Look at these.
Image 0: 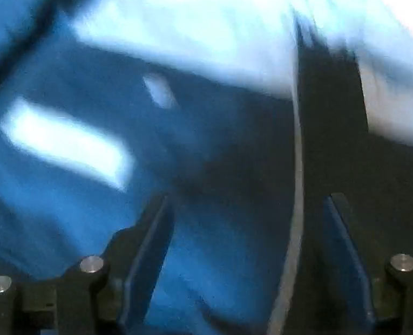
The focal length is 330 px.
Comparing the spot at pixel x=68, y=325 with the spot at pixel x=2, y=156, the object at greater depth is the spot at pixel x=2, y=156.
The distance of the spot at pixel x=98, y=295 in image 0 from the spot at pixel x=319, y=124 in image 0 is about 21 centimetres.
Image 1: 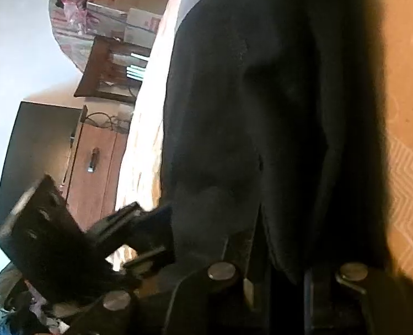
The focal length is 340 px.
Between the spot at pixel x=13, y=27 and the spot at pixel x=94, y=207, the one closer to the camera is the spot at pixel x=94, y=207.
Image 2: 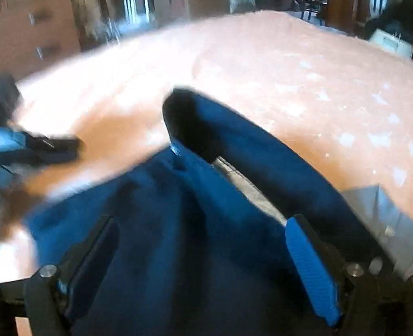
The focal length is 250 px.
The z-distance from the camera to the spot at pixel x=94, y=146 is 37 centimetres.
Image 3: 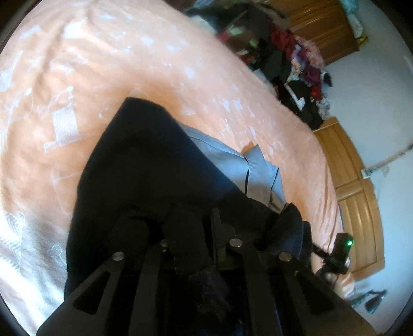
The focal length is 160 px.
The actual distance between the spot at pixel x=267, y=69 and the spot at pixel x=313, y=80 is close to 60 centimetres.
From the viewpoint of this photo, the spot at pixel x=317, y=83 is 120 centimetres away.
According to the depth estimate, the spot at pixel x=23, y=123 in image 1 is 196 centimetres from the camera.
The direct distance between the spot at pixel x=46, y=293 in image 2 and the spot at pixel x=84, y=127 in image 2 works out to 40 centimetres.
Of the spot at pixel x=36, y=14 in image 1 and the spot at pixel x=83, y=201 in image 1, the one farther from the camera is the spot at pixel x=36, y=14 in image 1.
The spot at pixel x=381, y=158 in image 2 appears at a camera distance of 32 centimetres.
